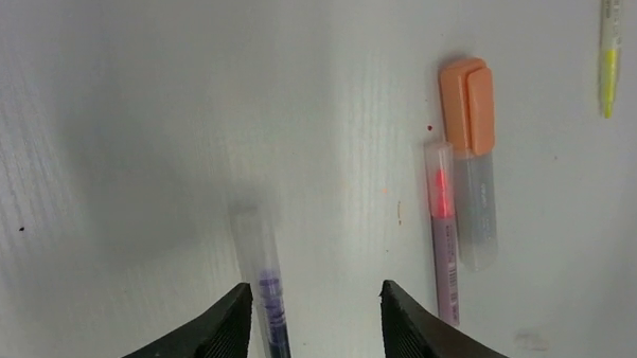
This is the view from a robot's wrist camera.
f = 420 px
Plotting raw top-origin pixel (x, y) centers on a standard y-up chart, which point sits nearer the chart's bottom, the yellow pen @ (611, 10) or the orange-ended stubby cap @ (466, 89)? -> the yellow pen
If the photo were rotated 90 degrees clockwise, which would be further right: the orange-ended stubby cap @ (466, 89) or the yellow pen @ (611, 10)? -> the yellow pen
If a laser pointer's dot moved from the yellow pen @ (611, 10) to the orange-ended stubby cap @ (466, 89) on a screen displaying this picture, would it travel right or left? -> left
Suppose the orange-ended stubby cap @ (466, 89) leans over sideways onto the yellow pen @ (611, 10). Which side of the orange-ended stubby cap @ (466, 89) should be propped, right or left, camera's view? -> right
